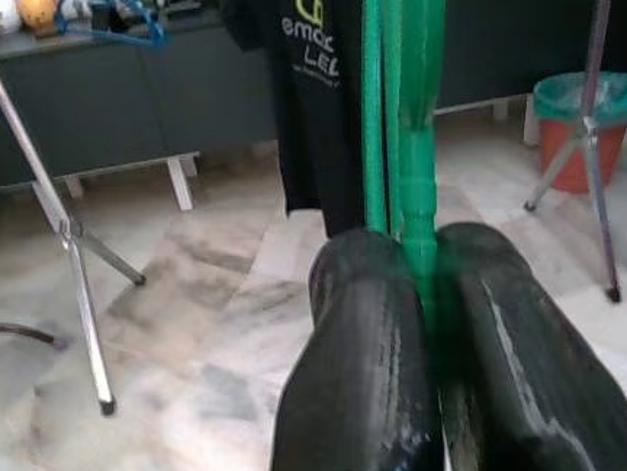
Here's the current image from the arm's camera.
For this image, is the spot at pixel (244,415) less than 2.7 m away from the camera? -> yes
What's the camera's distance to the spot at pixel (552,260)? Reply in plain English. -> Measured from the camera, the spot at pixel (552,260) is 1.352 m away.
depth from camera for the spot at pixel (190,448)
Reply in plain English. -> The distance between the lens and the spot at pixel (190,448) is 1.056 m.
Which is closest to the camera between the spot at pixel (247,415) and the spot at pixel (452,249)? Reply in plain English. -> The nearer to the camera, of the spot at pixel (247,415) and the spot at pixel (452,249), is the spot at pixel (452,249).
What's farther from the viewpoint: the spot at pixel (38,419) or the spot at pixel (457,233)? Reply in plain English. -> For the spot at pixel (38,419) versus the spot at pixel (457,233), the deeper object is the spot at pixel (38,419).
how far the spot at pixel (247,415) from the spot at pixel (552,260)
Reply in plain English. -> The straight-line distance between the spot at pixel (247,415) and the spot at pixel (552,260) is 0.780 m.
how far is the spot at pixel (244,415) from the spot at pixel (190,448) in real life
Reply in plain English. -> The distance from the spot at pixel (190,448) to the spot at pixel (244,415) is 0.114 m.
